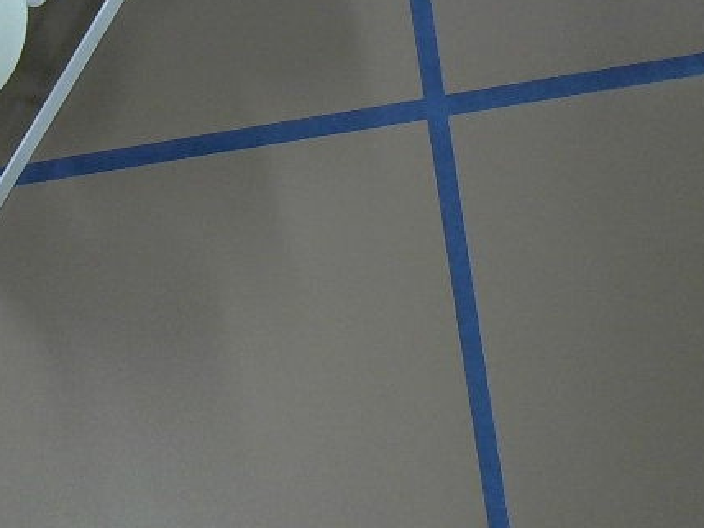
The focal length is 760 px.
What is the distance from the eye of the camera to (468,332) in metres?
0.367

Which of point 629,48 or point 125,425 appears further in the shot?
point 125,425

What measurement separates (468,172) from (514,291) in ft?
0.197

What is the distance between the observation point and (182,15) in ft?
1.189

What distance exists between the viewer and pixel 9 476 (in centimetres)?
38.2

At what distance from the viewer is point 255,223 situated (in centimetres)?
36.8

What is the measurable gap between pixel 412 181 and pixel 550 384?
0.383 ft

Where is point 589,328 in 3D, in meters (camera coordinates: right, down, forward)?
(0.112, 0.031, 0.364)

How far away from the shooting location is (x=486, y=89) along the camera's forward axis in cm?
35.9

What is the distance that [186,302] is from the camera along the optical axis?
1.220 feet

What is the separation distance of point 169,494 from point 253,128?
185mm

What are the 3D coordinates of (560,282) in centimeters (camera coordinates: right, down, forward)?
(9.8, 0.9, 36.3)

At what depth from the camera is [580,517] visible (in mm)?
370

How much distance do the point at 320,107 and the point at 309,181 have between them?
0.117ft

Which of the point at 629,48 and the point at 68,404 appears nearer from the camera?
the point at 629,48

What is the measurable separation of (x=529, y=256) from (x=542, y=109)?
7.0 cm

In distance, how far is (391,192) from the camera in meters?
0.364

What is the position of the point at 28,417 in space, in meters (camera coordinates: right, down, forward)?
(-0.161, 0.076, 0.379)

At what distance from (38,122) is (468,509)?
0.910ft

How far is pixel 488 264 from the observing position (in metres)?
0.364
